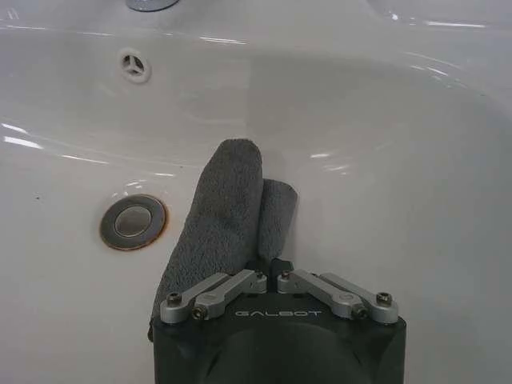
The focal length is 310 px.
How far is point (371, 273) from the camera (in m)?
0.23
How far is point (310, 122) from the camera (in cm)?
25.1
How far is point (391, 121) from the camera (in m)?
0.22
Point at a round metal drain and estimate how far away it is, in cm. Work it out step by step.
Location: (134, 222)
Endpoints: (101, 235), (164, 210)
Size in pixels = sqrt((164 - 101)^2 + (235 - 210)^2) = 68 px
True size: about 6.0 cm
Distance = focal length * true size / size in pixels = 310 * 6.0 / 68 = 27.4 cm
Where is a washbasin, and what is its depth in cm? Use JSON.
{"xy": [378, 114], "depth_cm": 22.7}
